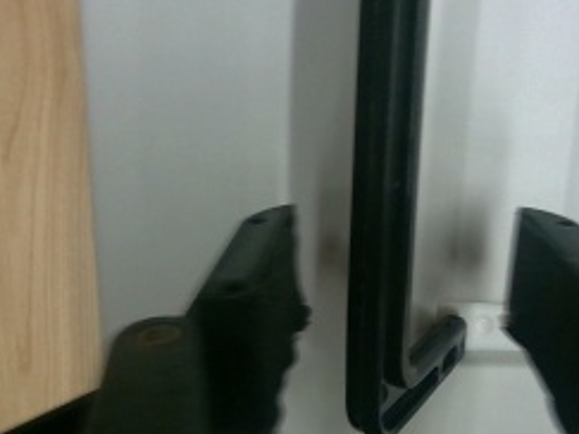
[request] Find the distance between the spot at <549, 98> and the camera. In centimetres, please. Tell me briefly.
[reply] It's about 15.7 centimetres away.
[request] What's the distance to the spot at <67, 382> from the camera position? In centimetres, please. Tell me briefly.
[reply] About 30.5 centimetres.
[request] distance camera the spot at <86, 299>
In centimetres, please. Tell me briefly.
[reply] I'd estimate 29.3 centimetres.
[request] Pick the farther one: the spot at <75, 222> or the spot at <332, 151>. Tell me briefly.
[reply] The spot at <75, 222> sits farther back.
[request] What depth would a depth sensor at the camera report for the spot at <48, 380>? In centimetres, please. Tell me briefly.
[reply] I'd estimate 30.6 centimetres.
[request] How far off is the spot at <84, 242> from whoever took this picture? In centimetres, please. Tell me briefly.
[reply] It's 28.6 centimetres away.
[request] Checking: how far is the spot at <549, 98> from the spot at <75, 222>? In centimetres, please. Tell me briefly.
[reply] 23.5 centimetres or so.
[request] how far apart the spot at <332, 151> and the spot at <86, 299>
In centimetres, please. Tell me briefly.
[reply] My estimate is 18.8 centimetres.
